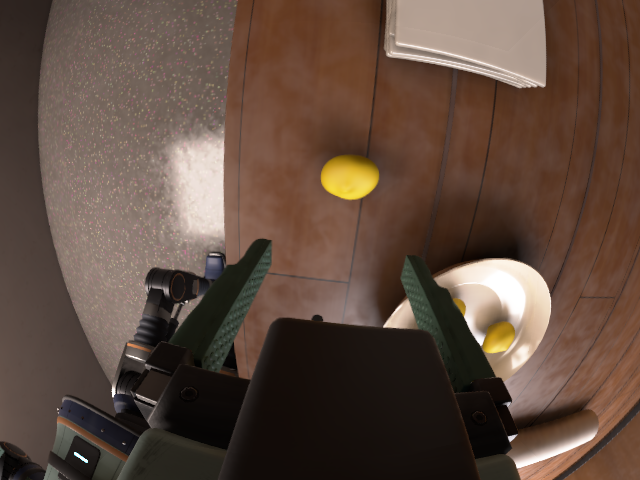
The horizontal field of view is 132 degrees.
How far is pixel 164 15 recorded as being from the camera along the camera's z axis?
816mm

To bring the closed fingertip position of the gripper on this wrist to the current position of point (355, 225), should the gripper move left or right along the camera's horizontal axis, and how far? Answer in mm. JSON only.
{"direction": "right", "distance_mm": 29}

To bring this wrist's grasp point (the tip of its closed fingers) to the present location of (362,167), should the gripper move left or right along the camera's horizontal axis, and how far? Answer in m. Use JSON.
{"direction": "right", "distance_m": 0.028}

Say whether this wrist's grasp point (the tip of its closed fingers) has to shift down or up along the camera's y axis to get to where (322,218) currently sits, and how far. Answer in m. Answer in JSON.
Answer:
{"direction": "up", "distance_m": 0.036}

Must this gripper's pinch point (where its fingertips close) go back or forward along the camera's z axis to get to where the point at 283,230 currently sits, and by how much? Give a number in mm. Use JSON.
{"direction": "forward", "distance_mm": 155}

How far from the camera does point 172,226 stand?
119.9 centimetres

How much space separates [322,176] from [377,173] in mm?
54

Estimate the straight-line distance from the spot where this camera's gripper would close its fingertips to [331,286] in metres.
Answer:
0.185

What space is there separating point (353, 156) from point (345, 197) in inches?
1.74

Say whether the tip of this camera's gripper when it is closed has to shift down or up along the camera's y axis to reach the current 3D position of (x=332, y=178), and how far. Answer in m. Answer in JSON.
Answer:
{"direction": "up", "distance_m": 0.071}

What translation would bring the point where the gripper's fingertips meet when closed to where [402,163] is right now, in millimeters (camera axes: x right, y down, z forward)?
(78, -94, 116)

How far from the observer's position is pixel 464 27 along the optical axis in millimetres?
181

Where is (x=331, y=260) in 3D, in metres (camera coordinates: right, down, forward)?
(0.014, 0.025, 0.333)

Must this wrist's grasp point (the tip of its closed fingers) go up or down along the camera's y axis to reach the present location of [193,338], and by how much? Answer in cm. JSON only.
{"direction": "down", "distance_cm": 2.0}

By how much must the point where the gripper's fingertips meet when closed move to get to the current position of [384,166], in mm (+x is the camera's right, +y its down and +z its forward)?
(58, -91, 119)

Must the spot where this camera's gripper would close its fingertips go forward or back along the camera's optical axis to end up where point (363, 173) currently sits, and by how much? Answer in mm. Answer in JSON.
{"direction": "forward", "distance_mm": 84}

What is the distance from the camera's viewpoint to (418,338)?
0.046 meters

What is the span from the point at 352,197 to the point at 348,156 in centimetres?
4.3

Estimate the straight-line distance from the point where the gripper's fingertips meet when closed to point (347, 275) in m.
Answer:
0.176

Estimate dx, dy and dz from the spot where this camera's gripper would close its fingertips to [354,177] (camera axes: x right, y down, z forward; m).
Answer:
(0.021, -0.070, 0.086)
